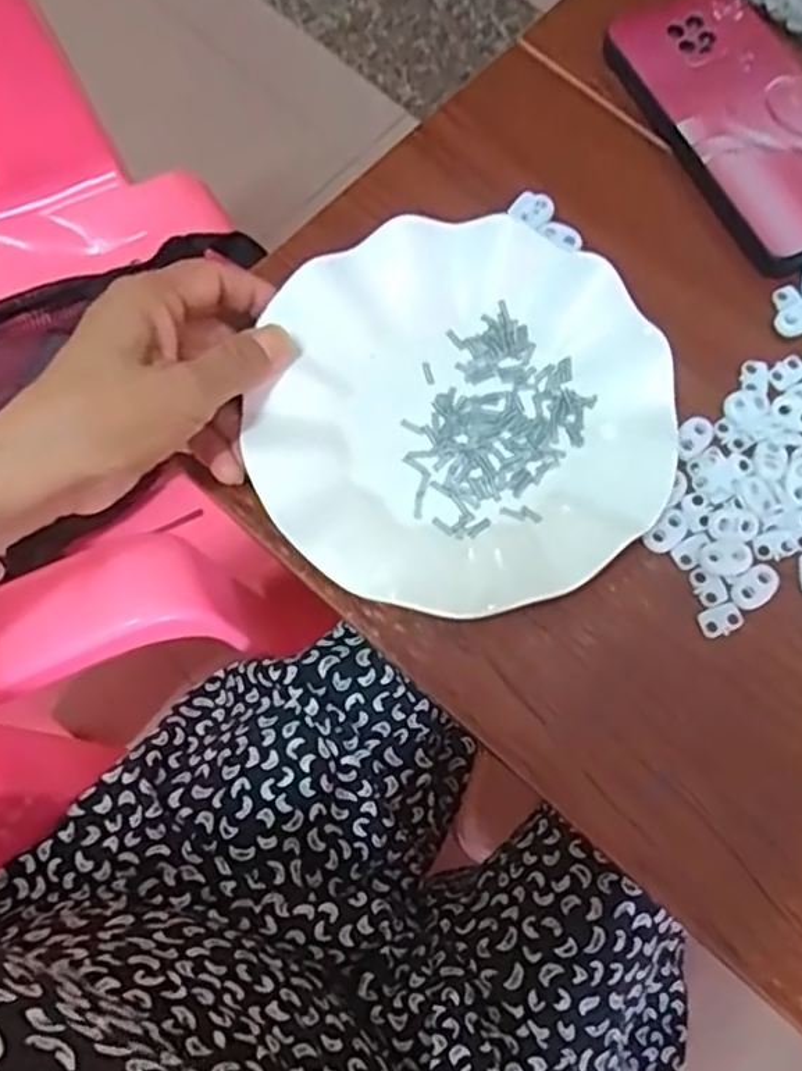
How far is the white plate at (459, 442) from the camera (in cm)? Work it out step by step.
Opposite edges: (242, 417), (678, 417)
Real size: about 19.6 cm
Size in pixels = 678 - 242 = 436 px
Focal length: about 820 px
Depth = focal length * real size / size in pixels = 820 * 19.6 / 436 = 36.9 cm
